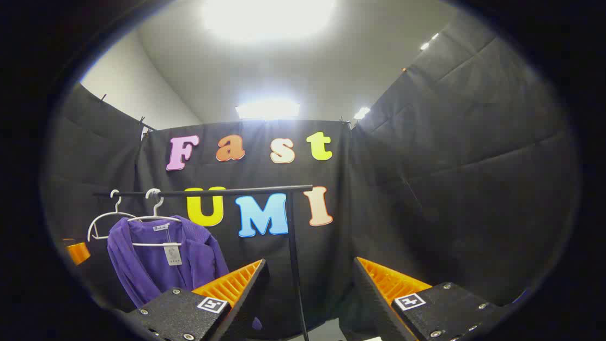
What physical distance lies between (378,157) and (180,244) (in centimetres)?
109.2

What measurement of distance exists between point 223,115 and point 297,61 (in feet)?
6.65

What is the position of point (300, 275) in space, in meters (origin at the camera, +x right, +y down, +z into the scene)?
(-0.023, 0.788, 0.974)

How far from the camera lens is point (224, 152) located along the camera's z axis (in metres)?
1.27

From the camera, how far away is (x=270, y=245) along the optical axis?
1028 millimetres

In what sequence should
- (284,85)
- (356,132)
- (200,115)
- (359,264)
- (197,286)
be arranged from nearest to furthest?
(359,264) < (197,286) < (356,132) < (284,85) < (200,115)

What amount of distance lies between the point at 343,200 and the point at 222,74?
2547 millimetres

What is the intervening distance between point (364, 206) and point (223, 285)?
1.12 metres

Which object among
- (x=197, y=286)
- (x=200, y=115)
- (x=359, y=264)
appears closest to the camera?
(x=359, y=264)

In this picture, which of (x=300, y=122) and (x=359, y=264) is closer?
(x=359, y=264)

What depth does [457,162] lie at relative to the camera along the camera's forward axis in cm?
42.3

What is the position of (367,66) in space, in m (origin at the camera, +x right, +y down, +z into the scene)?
(0.943, -1.813, 2.080)

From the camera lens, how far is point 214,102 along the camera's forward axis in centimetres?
273.7

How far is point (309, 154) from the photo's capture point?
4.524 ft

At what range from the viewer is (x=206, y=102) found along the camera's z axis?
104.85 inches

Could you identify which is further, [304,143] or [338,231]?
[304,143]

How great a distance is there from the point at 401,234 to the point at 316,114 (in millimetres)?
3398

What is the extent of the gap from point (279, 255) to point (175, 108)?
2816 mm

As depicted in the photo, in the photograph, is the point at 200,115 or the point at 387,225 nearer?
the point at 387,225

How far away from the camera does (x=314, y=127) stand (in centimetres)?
151.6

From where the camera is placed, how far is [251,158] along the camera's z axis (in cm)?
129.4

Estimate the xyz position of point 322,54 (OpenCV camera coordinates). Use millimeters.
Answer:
(247, -1794, 1882)

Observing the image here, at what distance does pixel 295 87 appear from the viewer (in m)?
2.69
